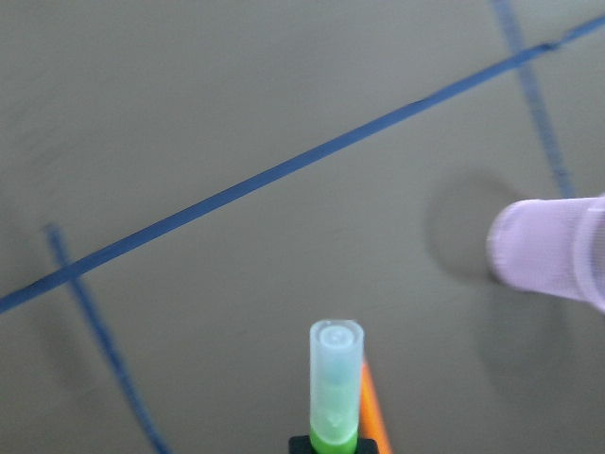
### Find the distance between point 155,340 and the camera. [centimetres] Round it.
36

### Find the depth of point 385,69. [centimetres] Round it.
42

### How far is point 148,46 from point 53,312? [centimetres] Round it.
23

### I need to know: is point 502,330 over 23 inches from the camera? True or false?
False.

